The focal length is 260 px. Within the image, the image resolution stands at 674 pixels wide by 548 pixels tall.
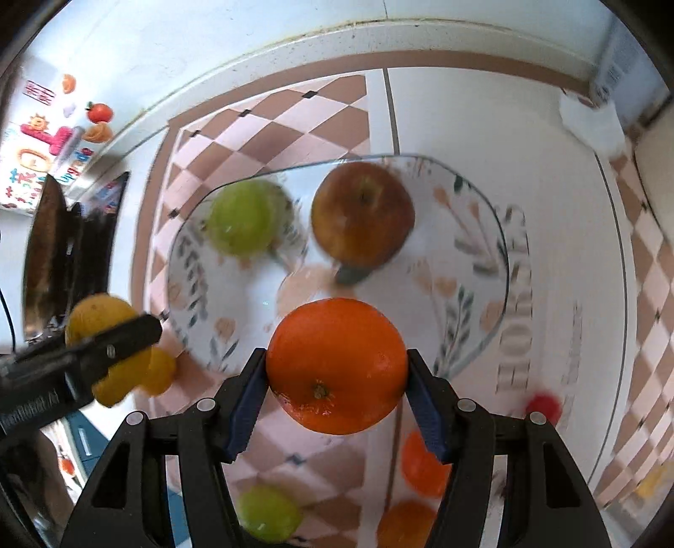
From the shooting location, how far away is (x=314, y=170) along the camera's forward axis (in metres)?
0.18

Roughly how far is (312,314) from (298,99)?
9.82 inches

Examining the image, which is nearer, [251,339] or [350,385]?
[350,385]

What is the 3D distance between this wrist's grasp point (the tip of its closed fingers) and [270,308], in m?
0.09

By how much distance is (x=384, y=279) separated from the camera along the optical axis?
0.588 ft

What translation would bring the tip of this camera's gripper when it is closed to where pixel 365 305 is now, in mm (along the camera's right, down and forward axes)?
(11, -29, -24)

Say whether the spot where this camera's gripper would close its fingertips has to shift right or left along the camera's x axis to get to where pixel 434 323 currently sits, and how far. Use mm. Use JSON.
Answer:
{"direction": "right", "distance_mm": 66}

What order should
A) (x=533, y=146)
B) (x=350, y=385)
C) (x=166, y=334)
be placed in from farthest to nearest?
1. (x=166, y=334)
2. (x=533, y=146)
3. (x=350, y=385)

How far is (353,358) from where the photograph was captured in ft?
0.29

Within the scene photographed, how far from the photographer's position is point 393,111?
0.20m

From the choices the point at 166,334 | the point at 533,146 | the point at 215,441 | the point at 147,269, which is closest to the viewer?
the point at 215,441

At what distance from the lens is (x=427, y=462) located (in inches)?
4.89

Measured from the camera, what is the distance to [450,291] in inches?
6.44

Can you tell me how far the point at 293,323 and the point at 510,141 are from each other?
0.23m

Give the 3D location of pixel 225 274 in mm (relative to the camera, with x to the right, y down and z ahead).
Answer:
(-97, -11, 215)

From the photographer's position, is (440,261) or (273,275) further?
(273,275)

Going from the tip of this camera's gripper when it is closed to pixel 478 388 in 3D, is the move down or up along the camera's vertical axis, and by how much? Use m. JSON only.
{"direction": "down", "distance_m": 0.038}

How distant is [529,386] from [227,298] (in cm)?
25.9

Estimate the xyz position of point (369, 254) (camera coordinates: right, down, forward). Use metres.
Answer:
(0.019, -0.018, 0.144)

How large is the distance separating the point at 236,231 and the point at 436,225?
0.454 feet

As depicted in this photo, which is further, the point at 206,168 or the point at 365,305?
the point at 206,168

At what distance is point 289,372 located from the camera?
9.5cm

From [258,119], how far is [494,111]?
0.25m

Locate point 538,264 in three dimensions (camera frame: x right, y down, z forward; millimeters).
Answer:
(156, -17, 154)

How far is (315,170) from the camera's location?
0.594 feet

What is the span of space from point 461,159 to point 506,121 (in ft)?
0.25

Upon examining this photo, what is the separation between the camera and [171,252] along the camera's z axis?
0.695 ft
